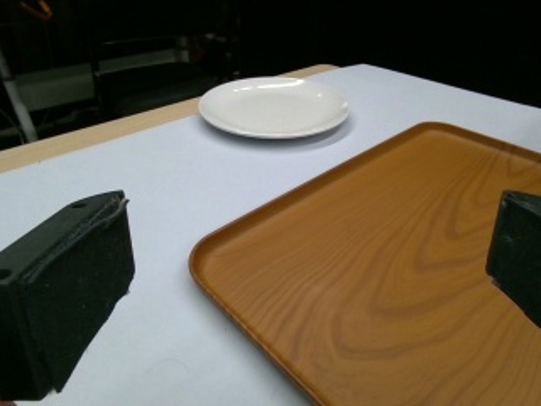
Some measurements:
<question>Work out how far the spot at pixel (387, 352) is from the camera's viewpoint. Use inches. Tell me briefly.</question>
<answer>The depth of the spot at pixel (387, 352) is 8.4 in.</answer>
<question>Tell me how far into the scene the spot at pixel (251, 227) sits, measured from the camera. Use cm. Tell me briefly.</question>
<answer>The spot at pixel (251, 227) sits 30.3 cm from the camera.</answer>
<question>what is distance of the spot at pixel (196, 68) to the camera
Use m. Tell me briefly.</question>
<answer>The camera sees the spot at pixel (196, 68) at a depth of 1.376 m.</answer>
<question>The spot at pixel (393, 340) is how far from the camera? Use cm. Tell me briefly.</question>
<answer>The depth of the spot at pixel (393, 340) is 21.8 cm.</answer>
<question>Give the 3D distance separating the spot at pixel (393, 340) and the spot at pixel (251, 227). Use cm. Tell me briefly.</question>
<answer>Going straight from the spot at pixel (393, 340) to the spot at pixel (251, 227) covers 13.8 cm.</answer>
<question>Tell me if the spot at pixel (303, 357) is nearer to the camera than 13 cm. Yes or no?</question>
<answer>no</answer>
